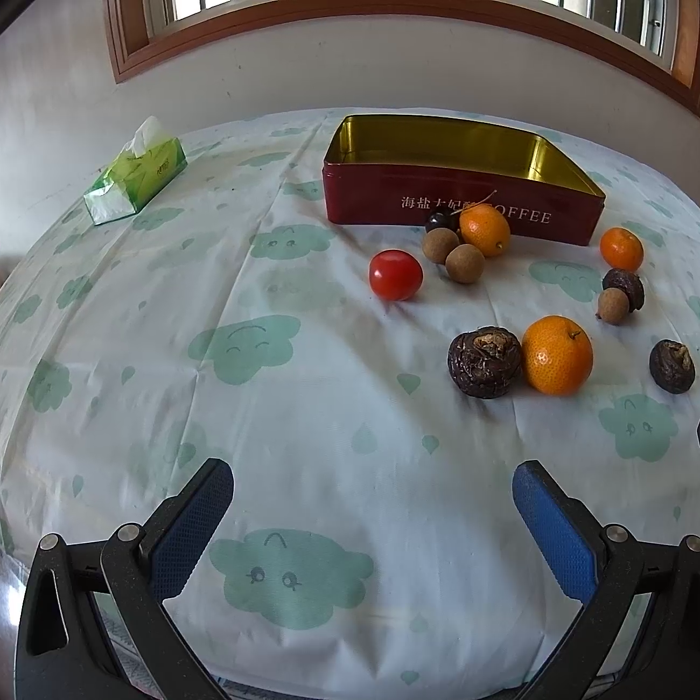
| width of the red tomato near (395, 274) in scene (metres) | 0.03 |
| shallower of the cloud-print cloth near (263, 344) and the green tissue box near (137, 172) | cloud-print cloth |
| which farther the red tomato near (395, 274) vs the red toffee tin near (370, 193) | red toffee tin |
